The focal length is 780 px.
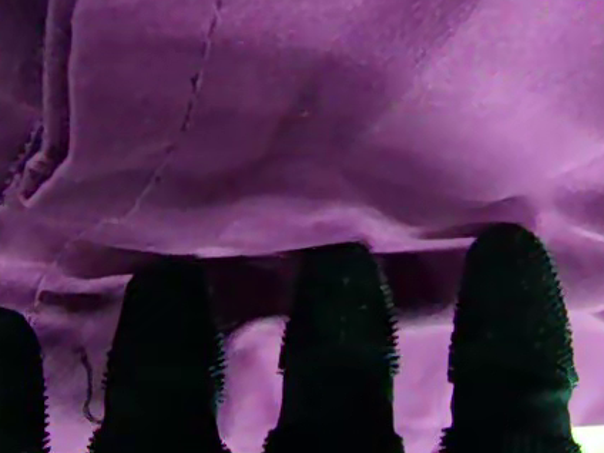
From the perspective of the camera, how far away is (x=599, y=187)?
0.113 metres

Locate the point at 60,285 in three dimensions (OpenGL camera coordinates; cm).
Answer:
(-3.9, -1.0, -12.8)

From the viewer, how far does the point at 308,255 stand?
12.2cm

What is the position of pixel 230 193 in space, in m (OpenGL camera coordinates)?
(-0.010, 0.004, -0.106)

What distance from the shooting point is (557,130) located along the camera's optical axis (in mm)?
101

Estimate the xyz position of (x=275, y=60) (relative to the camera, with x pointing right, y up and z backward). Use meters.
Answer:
(-0.003, 0.018, -0.087)

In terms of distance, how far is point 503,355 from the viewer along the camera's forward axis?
10.4 centimetres

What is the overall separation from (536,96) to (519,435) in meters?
0.043

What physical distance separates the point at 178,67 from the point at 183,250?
1.54 inches

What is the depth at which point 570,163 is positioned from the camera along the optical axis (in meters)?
0.106

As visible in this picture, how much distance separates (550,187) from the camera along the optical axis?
11.2 centimetres

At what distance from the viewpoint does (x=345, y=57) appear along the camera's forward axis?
0.088 metres

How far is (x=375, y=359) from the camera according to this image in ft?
0.361

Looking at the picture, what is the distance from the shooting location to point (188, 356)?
0.105 meters
